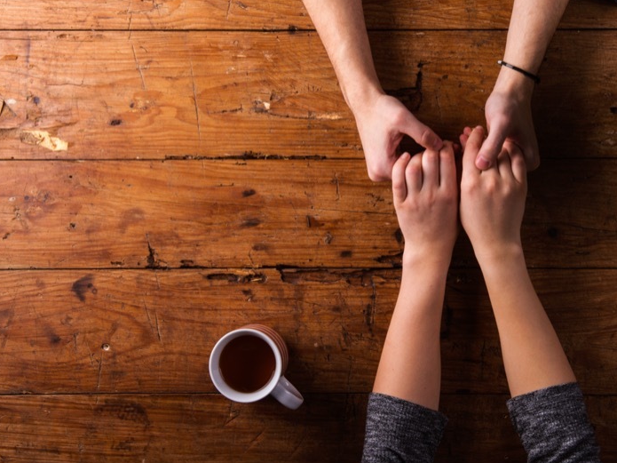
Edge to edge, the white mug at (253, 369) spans 11.2 cm.
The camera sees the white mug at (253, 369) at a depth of 77.1 cm.
